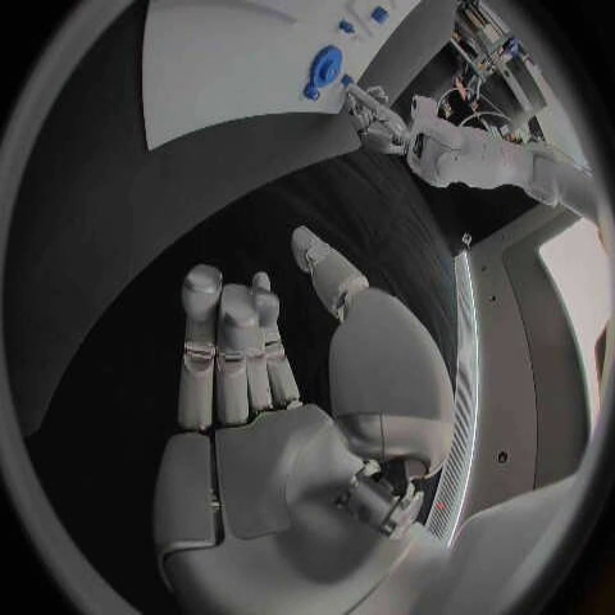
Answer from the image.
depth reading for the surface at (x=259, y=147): 0.24 metres
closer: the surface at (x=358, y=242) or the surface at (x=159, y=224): the surface at (x=159, y=224)
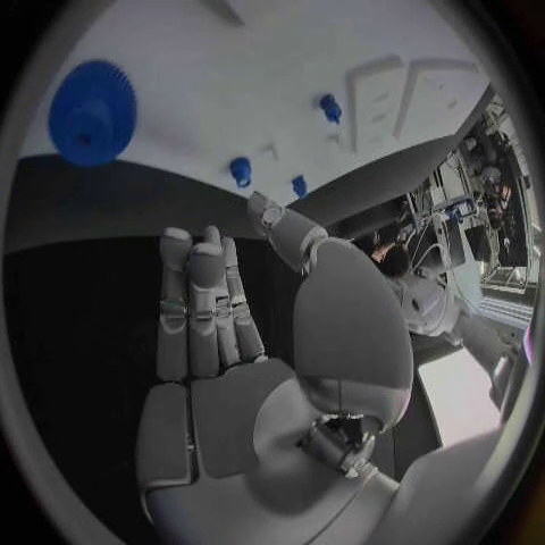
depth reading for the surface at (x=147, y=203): 0.15 metres
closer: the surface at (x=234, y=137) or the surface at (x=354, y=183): the surface at (x=234, y=137)
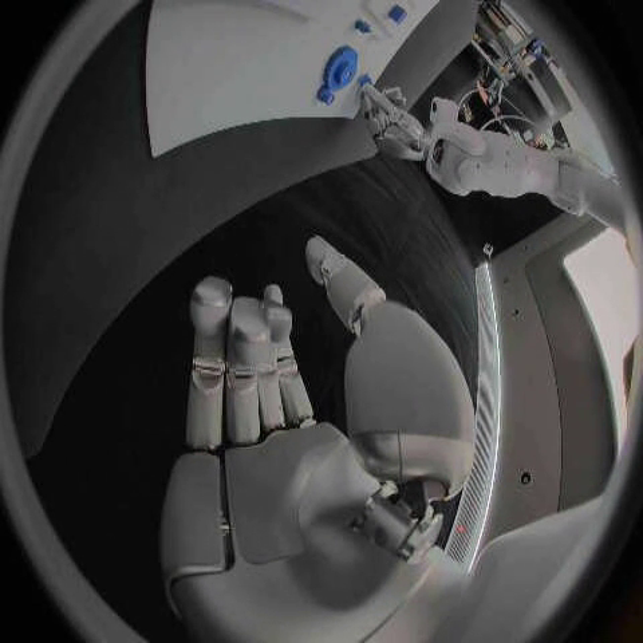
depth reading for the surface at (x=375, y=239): 1.12 metres
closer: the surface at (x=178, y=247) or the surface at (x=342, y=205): the surface at (x=178, y=247)
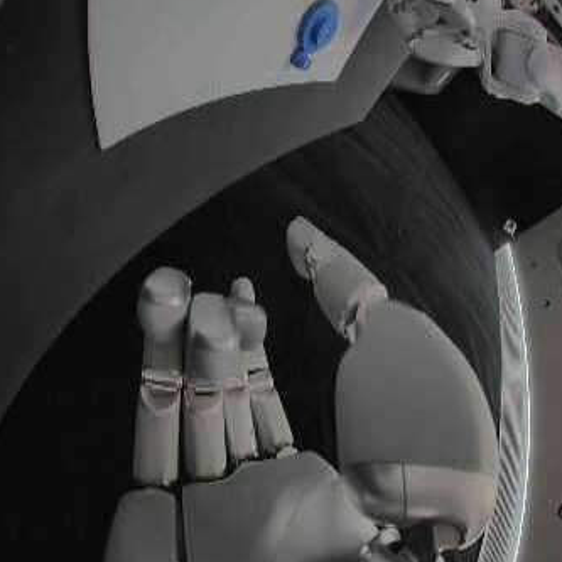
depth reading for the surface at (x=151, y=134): 0.18 metres
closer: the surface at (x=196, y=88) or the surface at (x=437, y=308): the surface at (x=196, y=88)
